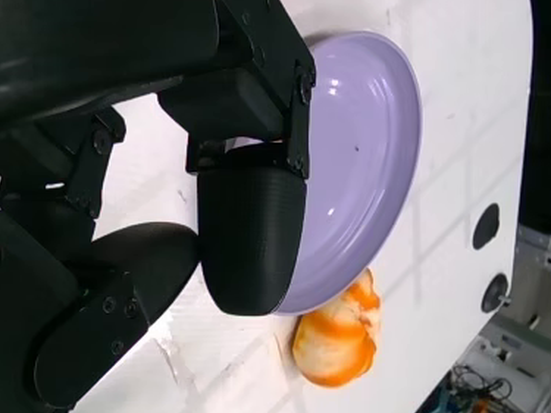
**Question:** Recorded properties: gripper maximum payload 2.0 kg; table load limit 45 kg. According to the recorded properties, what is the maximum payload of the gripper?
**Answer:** 2.0 kg

**Question:** What's the depth of the spot at (11, 376) in this frame? I need it in centimetres. Digits only.
**Answer:** 8.9

**Question:** Find which of the spot at (256, 166) and the plate near (376, 141) lies farther from the camera.
**Answer:** plate near (376, 141)

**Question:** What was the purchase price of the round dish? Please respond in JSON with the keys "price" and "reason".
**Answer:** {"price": null, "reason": "The price cannot be determined from the photo."}

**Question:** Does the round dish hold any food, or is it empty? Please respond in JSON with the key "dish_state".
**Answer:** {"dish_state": "empty"}

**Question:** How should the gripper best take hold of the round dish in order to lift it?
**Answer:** By its rim, keeping it level.

